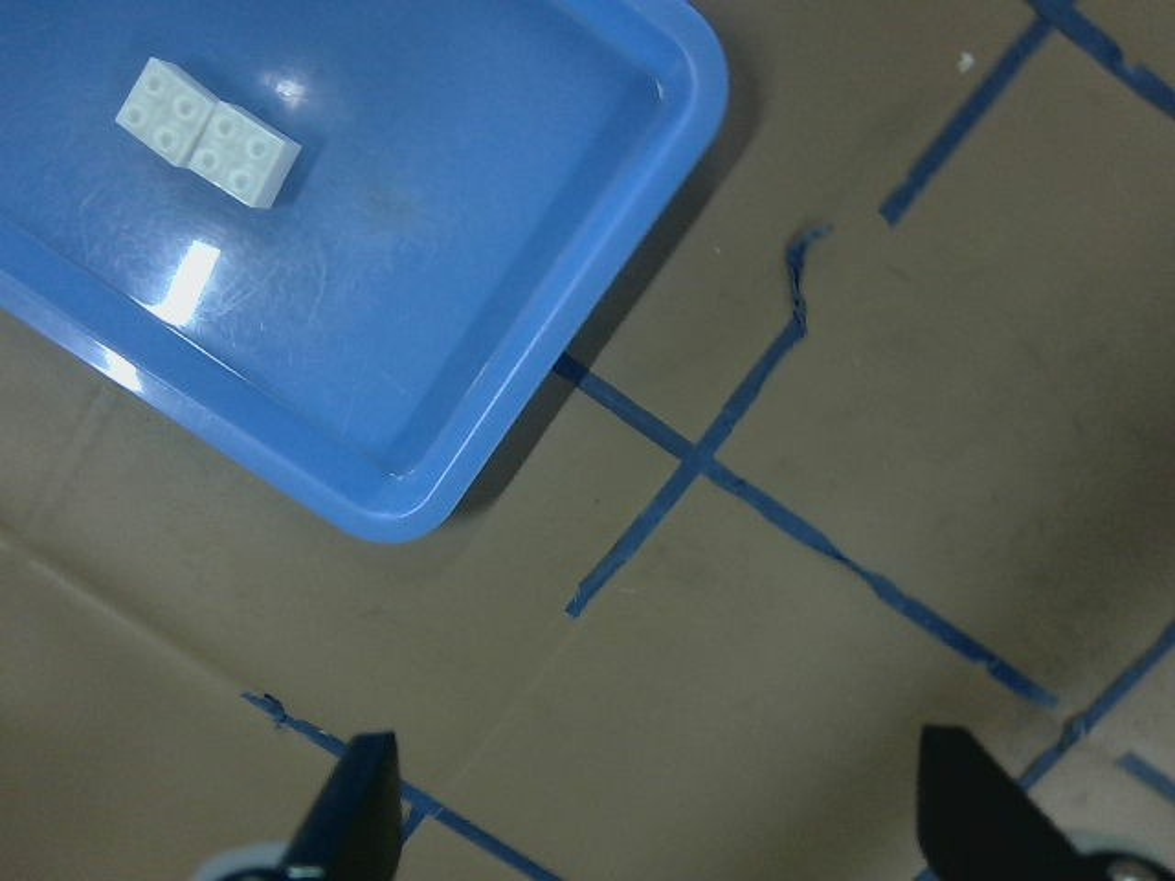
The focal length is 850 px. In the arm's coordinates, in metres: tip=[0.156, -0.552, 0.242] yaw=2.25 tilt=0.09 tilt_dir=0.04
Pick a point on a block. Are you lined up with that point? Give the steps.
Block: at (166, 111)
Going straight down, the gripper lands at: (644, 468)
Error right in the image ≈ -0.199 m
Error up in the image ≈ 0.162 m
Image right, in the arm's axes = (cos(yaw), sin(yaw)) = (cos(2.25), sin(2.25)) = (-0.628, 0.778)
Image up, in the arm's axes = (-sin(yaw), cos(yaw)) = (-0.778, -0.628)
Move = error right × image right + error up × image up = -0.199 × (-0.628, 0.778) + 0.162 × (-0.778, -0.628) = (-0.001, -0.257) m
Goal = tip + move = (0.156, -0.552) + (-0.001, -0.257) = (0.155, -0.809) m
Length of the move = √((-0.001)² + (-0.257)²) = 0.257 m
Lined up (within 0.02 m)? 0.257 ≥ 0.02, so no
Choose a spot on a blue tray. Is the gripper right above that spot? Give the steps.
Blue tray: at (357, 334)
Going straight down, the gripper lands at: (644, 468)
Error right in the image ≈ -0.133 m
Error up in the image ≈ 0.066 m
Image right, in the arm's axes = (cos(yaw), sin(yaw)) = (cos(2.25), sin(2.25)) = (-0.628, 0.778)
Image up, in the arm's axes = (-sin(yaw), cos(yaw)) = (-0.778, -0.628)
Move = error right × image right + error up × image up = -0.133 × (-0.628, 0.778) + 0.066 × (-0.778, -0.628) = (0.032, -0.145) m
Goal = tip + move = (0.156, -0.552) + (0.032, -0.145) = (0.188, -0.697) m
Length of the move = √(0.032² + (-0.145)²) = 0.148 m
Lined up (within 0.02 m)? 0.148 ≥ 0.02, so no
